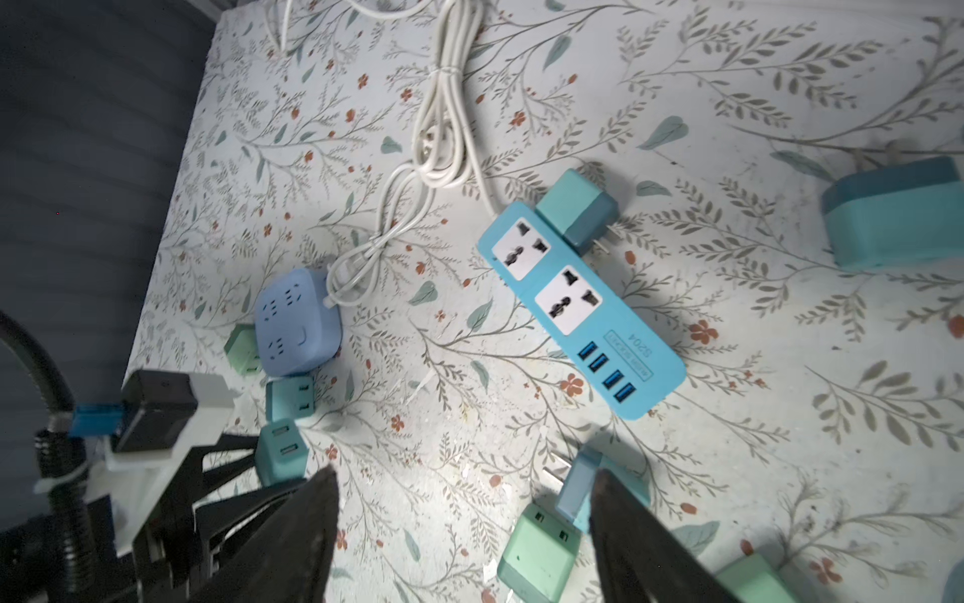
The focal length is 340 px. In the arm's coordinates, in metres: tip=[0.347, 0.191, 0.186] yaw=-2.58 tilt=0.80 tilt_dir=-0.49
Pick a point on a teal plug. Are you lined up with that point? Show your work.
Teal plug: pixel (540, 551)
Spot straight below the gripper: (568, 412)
Gap right in the image ≈ -0.018 m
Gap up in the image ≈ -0.080 m
Image right, in the arm's axes = (cos(yaw), sin(yaw)) = (cos(-2.58), sin(-2.58)) = (-0.846, -0.533)
Image up, in the arm's axes = (-sin(yaw), cos(yaw)) = (0.533, -0.846)
Move = gap right · image right + gap up · image up = -0.018 · (-0.846, -0.533) + (-0.080) · (0.533, -0.846) = (-0.027, 0.077) m
Goal = tip + move = (0.347, 0.191) + (-0.027, 0.077) = (0.320, 0.268) m
Distance to move = √((-0.027)² + 0.077²) = 0.082 m
Lined up (within 0.02 m)? 0.082 ≥ 0.02, so no
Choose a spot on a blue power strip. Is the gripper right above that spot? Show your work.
Blue power strip: pixel (620, 355)
Spot straight below the gripper: (568, 412)
Gap right in the image ≈ 0.040 m
Gap up in the image ≈ 0.037 m
Image right, in the arm's axes = (cos(yaw), sin(yaw)) = (cos(-2.58), sin(-2.58)) = (-0.846, -0.533)
Image up, in the arm's axes = (-sin(yaw), cos(yaw)) = (0.533, -0.846)
Move = gap right · image right + gap up · image up = 0.040 · (-0.846, -0.533) + 0.037 · (0.533, -0.846) = (-0.014, -0.053) m
Goal = tip + move = (0.347, 0.191) + (-0.014, -0.053) = (0.333, 0.138) m
Distance to move = √((-0.014)² + (-0.053)²) = 0.055 m
Lined up (within 0.02 m)? 0.055 ≥ 0.02, so no
